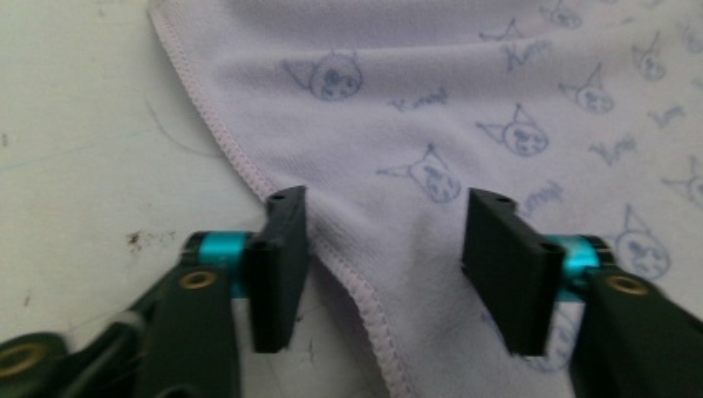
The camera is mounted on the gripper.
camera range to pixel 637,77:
19.2 centimetres
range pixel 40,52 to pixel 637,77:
27.9 centimetres
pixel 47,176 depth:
11.1 centimetres
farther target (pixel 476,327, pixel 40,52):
Pixel 40,52
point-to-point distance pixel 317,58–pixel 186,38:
4.9 centimetres
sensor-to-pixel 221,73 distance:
13.0 centimetres
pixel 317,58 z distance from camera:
14.4 centimetres
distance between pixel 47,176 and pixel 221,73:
6.4 centimetres
